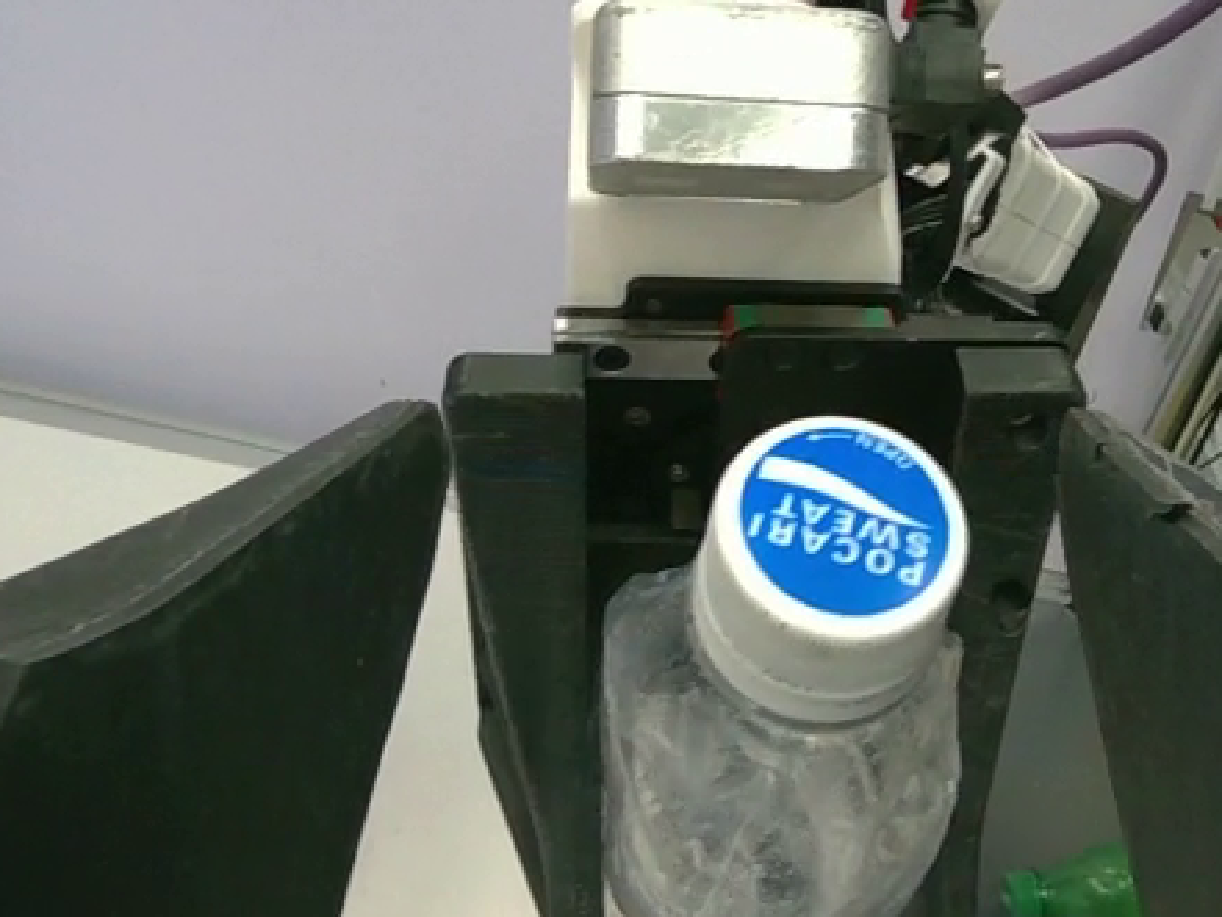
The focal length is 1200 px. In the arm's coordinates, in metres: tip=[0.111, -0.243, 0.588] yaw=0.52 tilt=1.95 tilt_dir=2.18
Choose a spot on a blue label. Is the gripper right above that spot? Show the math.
Blue label: pixel (840, 500)
Where the gripper would land: (693, 629)
Error right in the image ≈ 0.012 m
Error up in the image ≈ -0.014 m (measured in the arm's xy plane; from this camera angle, the point appears above the landing spot)
Image right, in the arm's axes = (cos(yaw), sin(yaw)) = (cos(0.52), sin(0.52)) = (0.868, 0.497)
Image up, in the arm's axes = (-sin(yaw), cos(yaw)) = (-0.497, 0.868)
Move = error right * image right + error up * image up = 0.012 * (0.868, 0.497) + (-0.014) * (-0.497, 0.868) = (0.017, -0.006) m
Goal = tip + move = (0.111, -0.243) + (0.017, -0.006) = (0.128, -0.249) m
Distance to move = sqrt(0.017^2 + (-0.006)^2) = 0.018 m
Lined up (within 0.02 m)? 0.018 < 0.02, so yes
